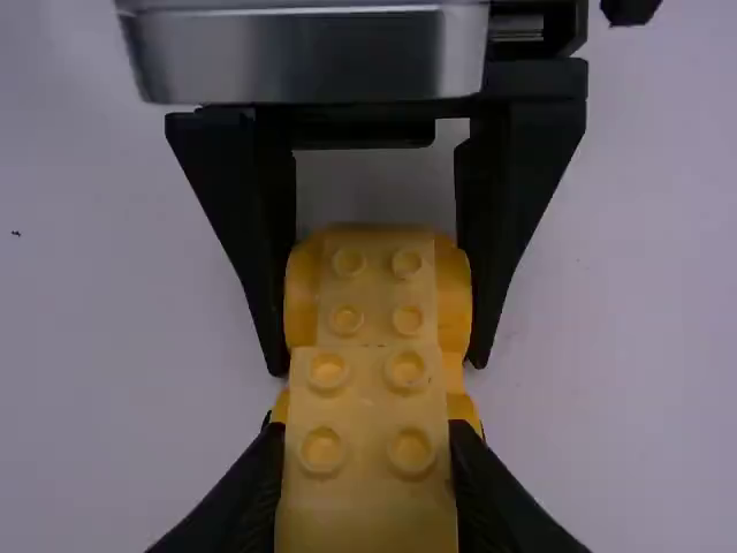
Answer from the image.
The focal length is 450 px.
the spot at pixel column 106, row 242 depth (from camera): 7 inches
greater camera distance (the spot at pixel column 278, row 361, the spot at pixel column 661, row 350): The spot at pixel column 661, row 350
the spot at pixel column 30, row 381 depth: 6 inches
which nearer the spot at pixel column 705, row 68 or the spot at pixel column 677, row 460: The spot at pixel column 677, row 460
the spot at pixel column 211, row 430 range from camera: 6 inches
